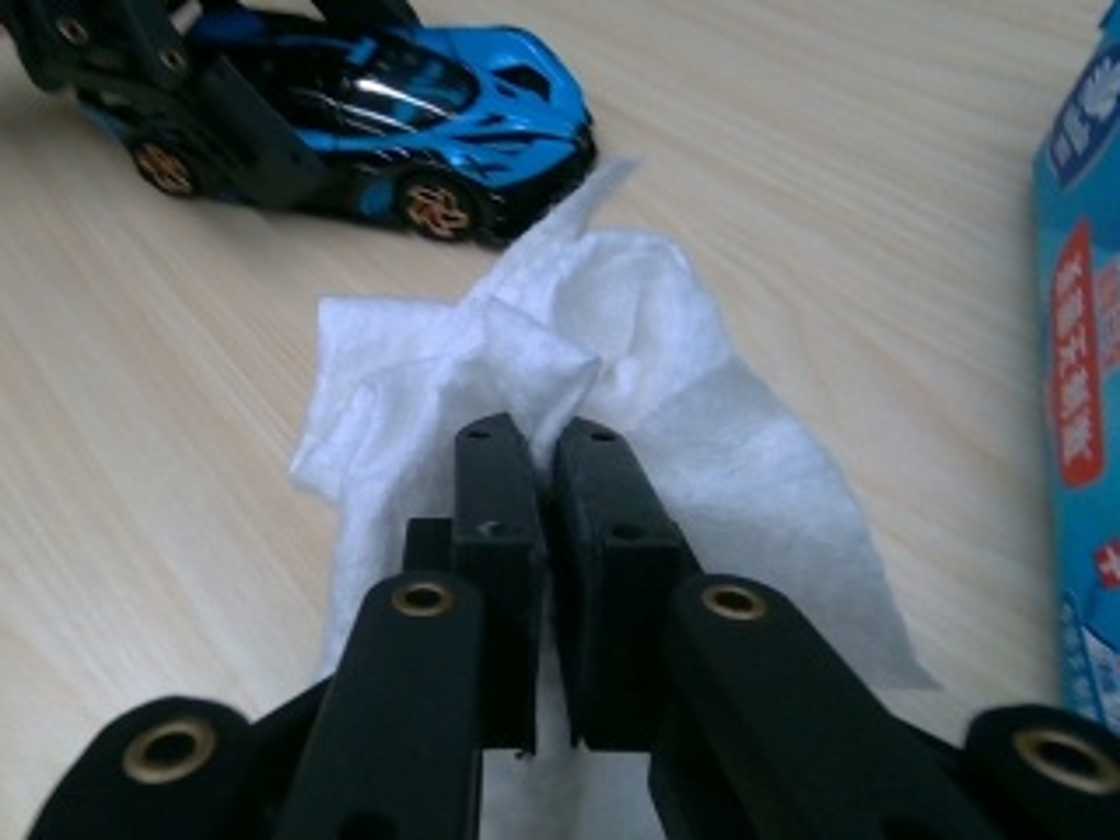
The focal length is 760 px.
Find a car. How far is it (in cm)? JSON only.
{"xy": [435, 117], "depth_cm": 20.6}
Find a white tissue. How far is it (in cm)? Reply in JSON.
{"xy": [642, 344], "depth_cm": 12.9}
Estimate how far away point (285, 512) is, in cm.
16.7
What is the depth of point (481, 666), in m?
0.060
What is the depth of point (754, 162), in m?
0.215
